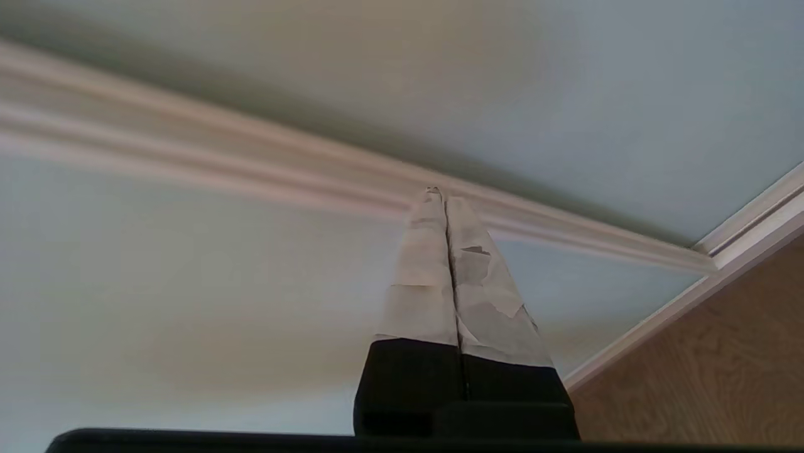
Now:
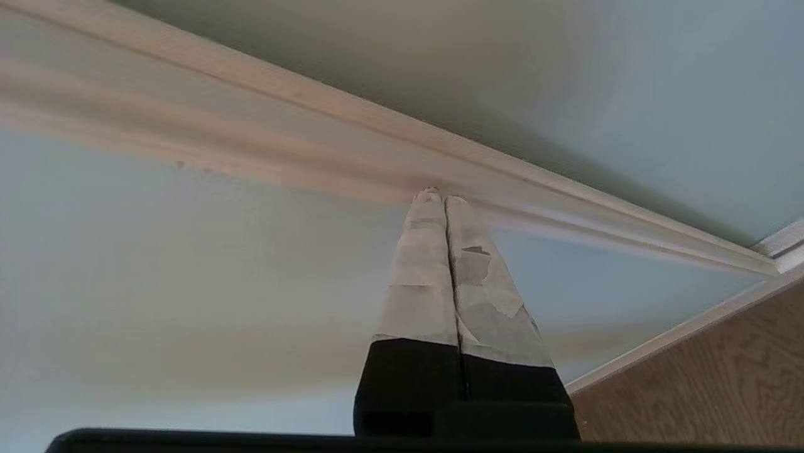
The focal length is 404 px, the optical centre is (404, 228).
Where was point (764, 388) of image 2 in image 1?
[721, 374]
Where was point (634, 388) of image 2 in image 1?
[610, 387]
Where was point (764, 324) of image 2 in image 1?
[715, 316]
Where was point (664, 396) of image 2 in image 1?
[637, 391]
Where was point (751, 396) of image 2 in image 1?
[711, 383]
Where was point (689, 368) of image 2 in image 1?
[656, 363]
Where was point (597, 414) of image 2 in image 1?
[580, 416]
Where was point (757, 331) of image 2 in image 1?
[710, 323]
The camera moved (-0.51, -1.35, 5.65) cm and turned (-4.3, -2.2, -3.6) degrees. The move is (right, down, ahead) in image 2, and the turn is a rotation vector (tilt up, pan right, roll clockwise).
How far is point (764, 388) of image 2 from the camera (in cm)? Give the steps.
Same point in image 1: (721, 374)
Lens distortion: small
With the camera's turn undone = (721, 374) rotated by (4.3, 2.2, 3.6) degrees = (729, 364)
Shift in x = 729 - 764 = -35 px
Pixels from centre = 729 - 404 = 325 px
Depth = (focal length · move right - pixels from centre · move ahead) / shift = (404 · (-0.51) - 325 · 5.65) / (-35) = (-206.04 - 1836.25) / (-35) = -2042.29 / (-35) = 58.4 cm
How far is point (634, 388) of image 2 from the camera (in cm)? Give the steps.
Same point in image 1: (610, 387)
Lens distortion: small
With the camera's turn undone = (610, 387) rotated by (4.3, 2.2, 3.6) degrees = (614, 369)
Shift in x = 614 - 634 = -20 px
Pixels from centre = 614 - 404 = 210 px
Depth = (focal length · move right - pixels from centre · move ahead) / shift = (404 · (-0.51) - 210 · 5.65) / (-20) = (-206.04 - 1186.5) / (-20) = -1392.54 / (-20) = 69.6 cm
